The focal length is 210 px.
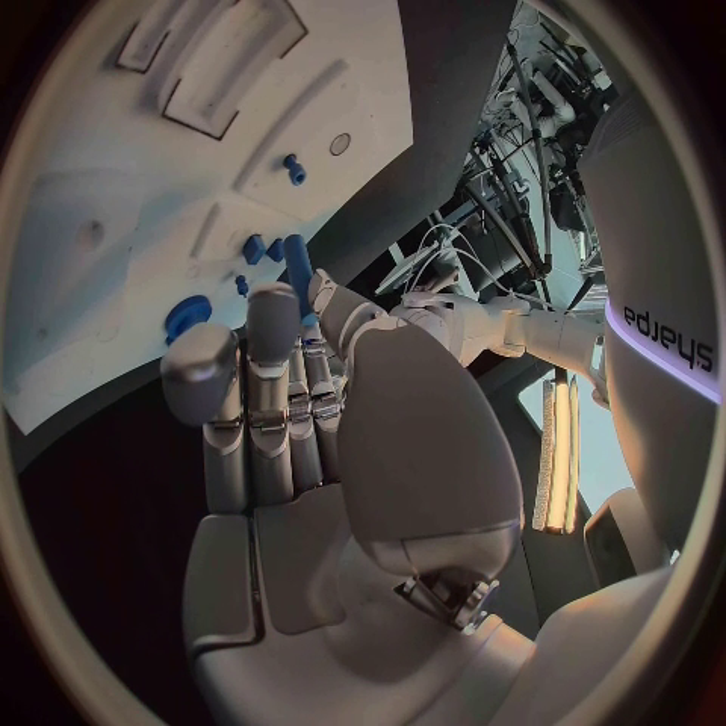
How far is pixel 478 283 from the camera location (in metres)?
1.330

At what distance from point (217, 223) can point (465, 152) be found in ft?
1.475

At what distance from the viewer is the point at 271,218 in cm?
18.4

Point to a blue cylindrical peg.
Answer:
(297,268)

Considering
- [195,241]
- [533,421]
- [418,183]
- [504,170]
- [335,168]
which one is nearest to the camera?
[195,241]

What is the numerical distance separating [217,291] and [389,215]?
367 millimetres

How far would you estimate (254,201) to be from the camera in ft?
0.492

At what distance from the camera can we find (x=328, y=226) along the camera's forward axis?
29.4 centimetres

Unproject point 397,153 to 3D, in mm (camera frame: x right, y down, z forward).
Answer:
(53, -223, 214)

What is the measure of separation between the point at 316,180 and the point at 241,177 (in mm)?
83

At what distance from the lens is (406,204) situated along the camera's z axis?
401 millimetres

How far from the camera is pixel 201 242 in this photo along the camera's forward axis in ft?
0.450

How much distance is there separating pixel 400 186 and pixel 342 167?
7.17 inches

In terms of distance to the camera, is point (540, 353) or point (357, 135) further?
point (540, 353)

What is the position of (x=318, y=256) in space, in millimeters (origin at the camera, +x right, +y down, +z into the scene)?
(-76, -165, 370)

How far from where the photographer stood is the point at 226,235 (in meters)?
0.153

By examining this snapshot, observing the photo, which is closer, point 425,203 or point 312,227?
point 312,227

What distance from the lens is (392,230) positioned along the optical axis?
0.514 meters
